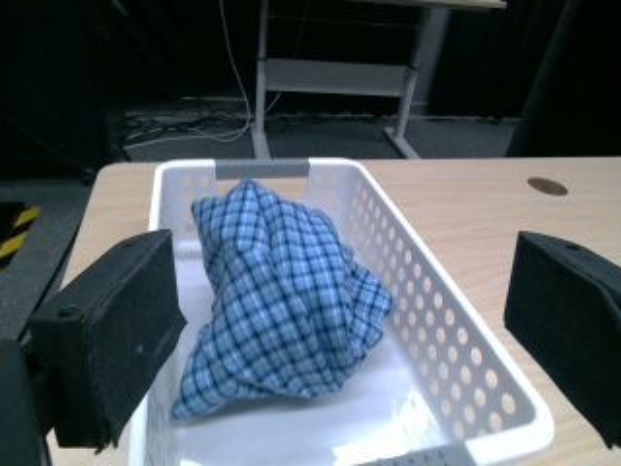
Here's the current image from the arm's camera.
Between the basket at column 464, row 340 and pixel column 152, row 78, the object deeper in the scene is pixel column 152, row 78.
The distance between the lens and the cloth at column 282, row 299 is 21.3 cm.
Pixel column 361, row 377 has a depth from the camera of 27.4 cm.
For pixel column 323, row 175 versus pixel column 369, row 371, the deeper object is pixel column 323, row 175.
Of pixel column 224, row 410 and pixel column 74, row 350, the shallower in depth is pixel column 74, row 350.
